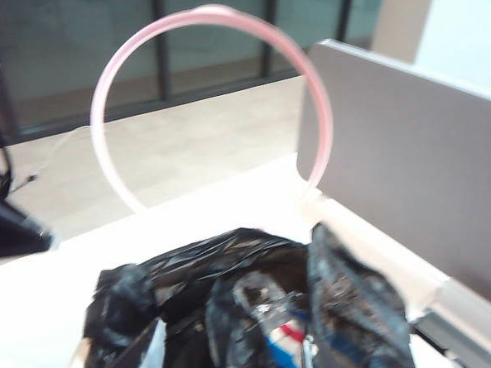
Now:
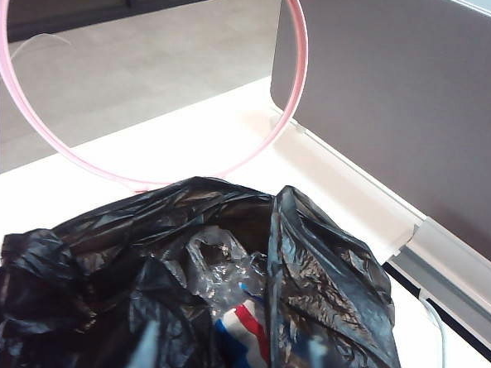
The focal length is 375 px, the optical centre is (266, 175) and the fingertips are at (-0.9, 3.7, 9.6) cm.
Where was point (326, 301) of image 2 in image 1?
[354, 306]
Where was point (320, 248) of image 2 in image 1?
[347, 270]
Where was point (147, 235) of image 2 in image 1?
[204, 275]
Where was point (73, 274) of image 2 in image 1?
[151, 301]
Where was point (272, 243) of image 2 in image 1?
[310, 263]
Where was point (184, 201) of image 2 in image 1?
[232, 248]
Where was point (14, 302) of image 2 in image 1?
[110, 319]
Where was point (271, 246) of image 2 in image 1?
[310, 265]
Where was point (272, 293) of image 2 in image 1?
[313, 296]
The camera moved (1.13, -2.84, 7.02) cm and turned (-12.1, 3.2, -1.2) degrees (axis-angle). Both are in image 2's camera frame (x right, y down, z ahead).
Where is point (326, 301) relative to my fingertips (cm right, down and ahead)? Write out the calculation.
In image 1: (354, 306)
Lens distortion: small
With the camera's turn undone = (354, 306) rotated by (12.1, -3.2, 1.2) degrees = (327, 223)
Disparity in y = 223 - 301 = -78 px
Pixels from centre = 223 - 175 = 48 px
Depth = (focal length * move down - pixels from centre * move ahead) / disparity = (375 * (-2.84) - 48 * 7.02) / (-78) = (-1065 - 336.96) / (-78) = -1401.96 / (-78) = 18.0 cm
Right of the camera = (x - centre x) * depth / focal length = (326 - 266) * 18.0 / 375 = 2.9 cm
Down from the camera = (y - centre y) * depth / focal length = (301 - 175) * 18.0 / 375 = 6.0 cm
From the fingertips = (right, down, depth) - fingertips = (2.9, 6.0, 18.0) - (-0.9, 3.7, 9.6) = (3.8, 2.3, 8.4) cm
Would closing now pinch that exact spot? no
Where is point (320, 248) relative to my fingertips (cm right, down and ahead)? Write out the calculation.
In image 1: (347, 270)
Lens distortion: small
With the camera's turn undone = (347, 270) rotated by (12.1, -3.2, 1.2) degrees = (322, 190)
Disparity in y = 190 - 248 = -58 px
Pixels from centre = 190 - 175 = 15 px
Depth = (focal length * move down - pixels from centre * move ahead) / disparity = (375 * (-2.84) - 15 * 7.02) / (-58) = (-1065 - 105.3) / (-58) = -1170.3 / (-58) = 20.2 cm
Right of the camera = (x - centre x) * depth / focal length = (320 - 266) * 20.2 / 375 = 2.9 cm
Down from the camera = (y - centre y) * depth / focal length = (248 - 175) * 20.2 / 375 = 3.9 cm
From the fingertips = (right, down, depth) - fingertips = (2.9, 3.9, 20.2) - (-0.9, 3.7, 9.6) = (3.8, 0.2, 10.6) cm
Would closing now pinch that exact spot? no
